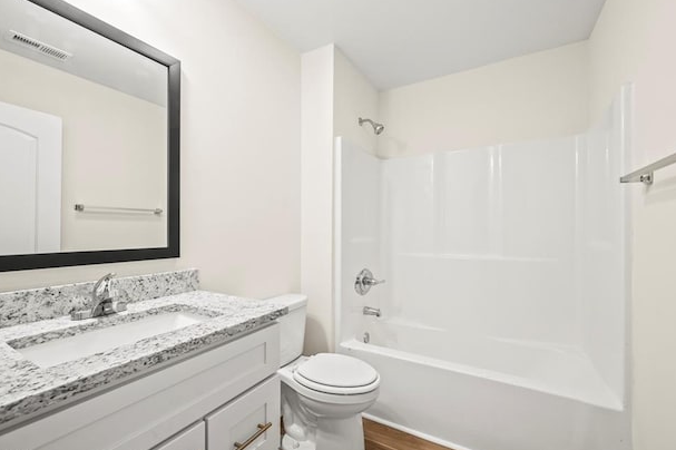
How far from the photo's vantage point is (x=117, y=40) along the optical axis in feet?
3.91

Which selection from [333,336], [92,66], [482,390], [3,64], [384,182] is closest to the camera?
[3,64]

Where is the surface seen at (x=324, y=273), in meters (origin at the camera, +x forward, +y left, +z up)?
(2.11, 0.09, -0.32)

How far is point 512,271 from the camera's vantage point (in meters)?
2.27

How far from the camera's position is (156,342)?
2.54 feet

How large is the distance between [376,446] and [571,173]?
6.90 ft

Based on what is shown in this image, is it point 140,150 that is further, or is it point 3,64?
point 140,150

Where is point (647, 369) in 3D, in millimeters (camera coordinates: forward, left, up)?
(1236, -1203, -560)

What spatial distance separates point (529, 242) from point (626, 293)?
847mm

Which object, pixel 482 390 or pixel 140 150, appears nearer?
pixel 140 150

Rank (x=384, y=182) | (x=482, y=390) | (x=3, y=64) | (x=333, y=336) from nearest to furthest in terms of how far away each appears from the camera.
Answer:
(x=3, y=64) < (x=482, y=390) < (x=333, y=336) < (x=384, y=182)

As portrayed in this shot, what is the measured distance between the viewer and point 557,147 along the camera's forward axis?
2.16m

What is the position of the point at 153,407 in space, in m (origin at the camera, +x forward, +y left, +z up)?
(0.73, 0.43, -0.42)

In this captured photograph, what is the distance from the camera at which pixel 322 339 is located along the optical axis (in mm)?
2099

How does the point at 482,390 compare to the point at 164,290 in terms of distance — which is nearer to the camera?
the point at 164,290

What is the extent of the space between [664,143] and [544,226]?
115 cm

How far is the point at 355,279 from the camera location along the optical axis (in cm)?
229

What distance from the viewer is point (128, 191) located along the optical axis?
4.06 ft

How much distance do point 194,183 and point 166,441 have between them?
3.47 feet

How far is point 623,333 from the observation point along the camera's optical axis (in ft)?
4.65

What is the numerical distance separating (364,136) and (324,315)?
1.43 m

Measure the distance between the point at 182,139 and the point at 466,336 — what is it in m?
2.29

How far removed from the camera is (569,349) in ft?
6.76
